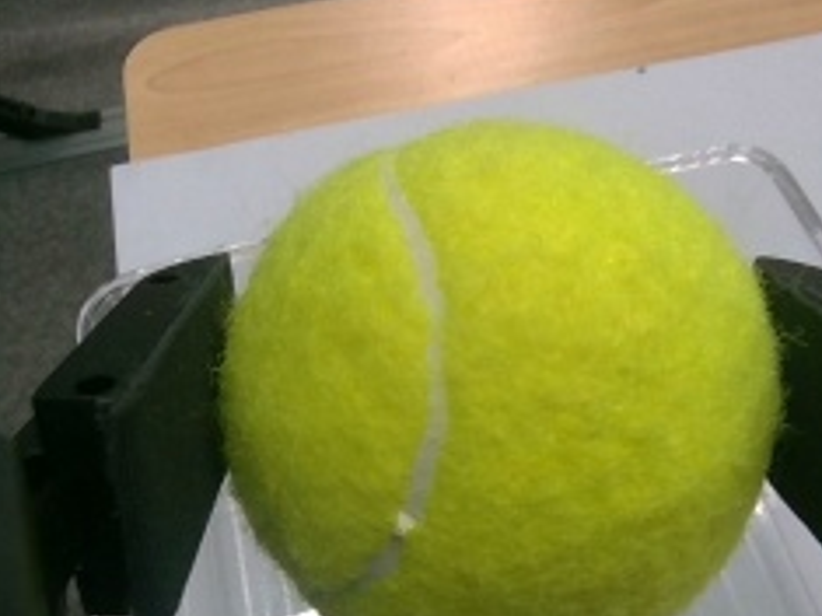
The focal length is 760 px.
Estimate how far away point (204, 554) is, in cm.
20.5
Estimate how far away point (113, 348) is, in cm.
8.5
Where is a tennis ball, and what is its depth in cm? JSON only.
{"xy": [498, 383], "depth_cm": 7.7}
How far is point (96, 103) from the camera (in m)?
1.251
